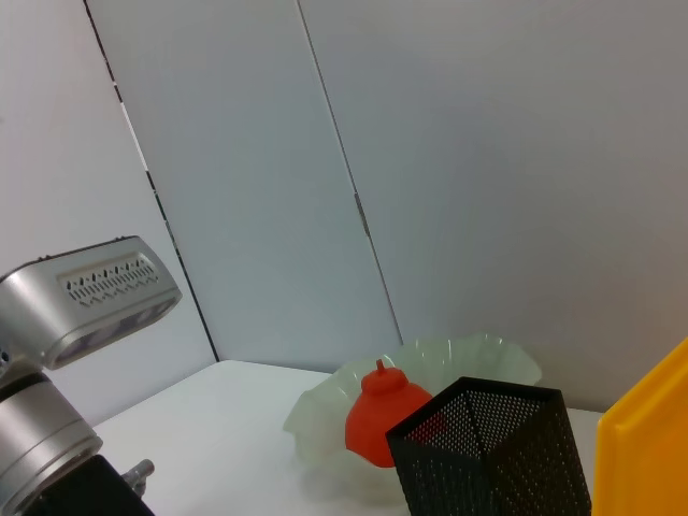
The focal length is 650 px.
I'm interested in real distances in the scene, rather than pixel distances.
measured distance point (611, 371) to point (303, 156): 0.38m.
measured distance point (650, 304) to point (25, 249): 0.74m.
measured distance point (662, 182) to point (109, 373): 0.75m.
